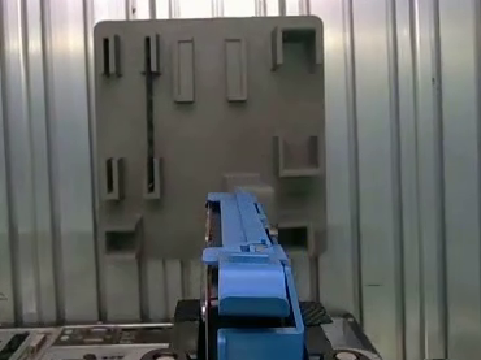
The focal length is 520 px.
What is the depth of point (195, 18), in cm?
46.5
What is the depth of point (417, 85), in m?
0.473
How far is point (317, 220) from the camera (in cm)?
47.0
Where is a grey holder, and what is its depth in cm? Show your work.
Pixel: (211, 105)
Edge pixels: (98, 140), (324, 136)
Span in pixels = √((324 - 98)² + (140 - 136)²) = 226 px
Actual span ≈ 20.5 cm
Distance = focal length × actual span / span in pixels = 520 × 20.5 / 226 = 47.2 cm
